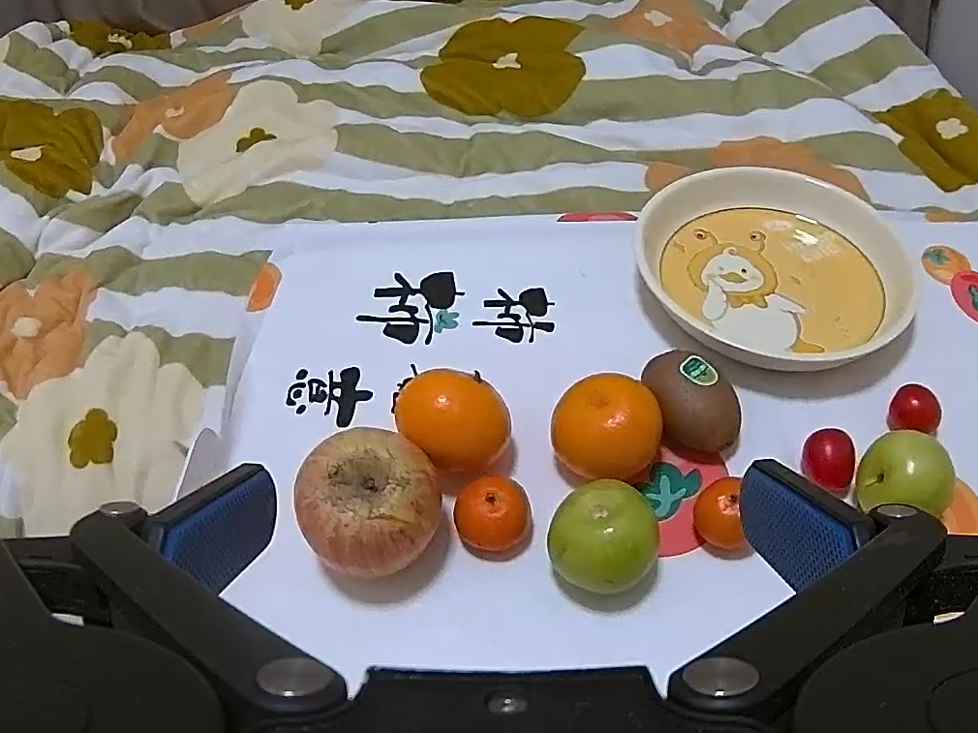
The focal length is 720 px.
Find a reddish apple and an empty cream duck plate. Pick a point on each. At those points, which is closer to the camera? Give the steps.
Reddish apple: at (367, 501), depth ≈ 31.6 cm
Empty cream duck plate: at (898, 267), depth ≈ 45.4 cm
Comparison: 31.6 < 45.4
Closer: reddish apple
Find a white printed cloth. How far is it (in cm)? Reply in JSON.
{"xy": [586, 612], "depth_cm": 32.9}
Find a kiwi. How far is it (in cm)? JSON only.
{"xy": [689, 401], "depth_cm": 37.6}
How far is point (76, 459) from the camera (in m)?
0.64
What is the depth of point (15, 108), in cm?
102.7
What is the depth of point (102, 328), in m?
0.77
